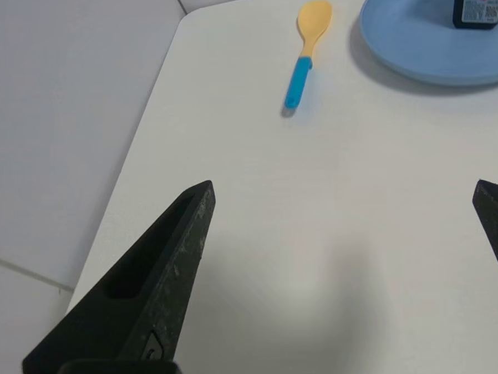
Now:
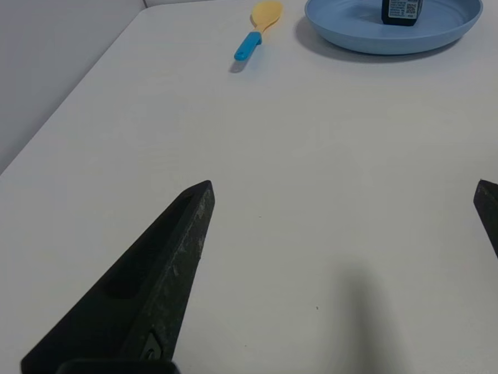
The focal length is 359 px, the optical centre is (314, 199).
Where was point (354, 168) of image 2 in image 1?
[423, 270]
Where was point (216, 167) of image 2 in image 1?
[276, 263]
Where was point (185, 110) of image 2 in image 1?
[238, 176]
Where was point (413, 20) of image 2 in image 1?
[493, 24]
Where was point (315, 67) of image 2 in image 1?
[374, 104]
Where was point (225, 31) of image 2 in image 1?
[271, 47]
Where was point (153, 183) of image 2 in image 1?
[216, 282]
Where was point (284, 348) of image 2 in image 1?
out of view
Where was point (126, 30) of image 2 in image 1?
[168, 52]
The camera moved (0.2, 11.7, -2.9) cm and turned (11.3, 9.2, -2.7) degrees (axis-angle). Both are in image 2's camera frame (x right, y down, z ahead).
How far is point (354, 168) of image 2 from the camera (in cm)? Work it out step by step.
Match in image 1: (423, 270)
Lens distortion: small
Corrected for the turn = (423, 270) rotated by (-11.3, -9.2, 2.7) degrees = (362, 348)
Disparity in y = 348 - 168 = 180 px
Pixels from centre = 348 - 199 = 149 px
Depth = (focal length × move down - pixels from centre × move ahead) / disparity = (359 × 11.7 - 149 × (-2.9)) / 180 = (4200.3 - (-432.1)) / 180 = 4632.4 / 180 = 25.7 cm
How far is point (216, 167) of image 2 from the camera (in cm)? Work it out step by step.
Match in image 1: (276, 263)
Lens distortion: small
Corrected for the turn = (276, 263) rotated by (-11.3, -9.2, 2.7) degrees = (207, 340)
Disparity in y = 340 - 167 = 173 px
Pixels from centre = 340 - 199 = 141 px
Depth = (focal length × move down - pixels from centre × move ahead) / disparity = (359 × 11.7 - 141 × (-2.9)) / 173 = (4200.3 - (-408.9)) / 173 = 4609.2 / 173 = 26.6 cm
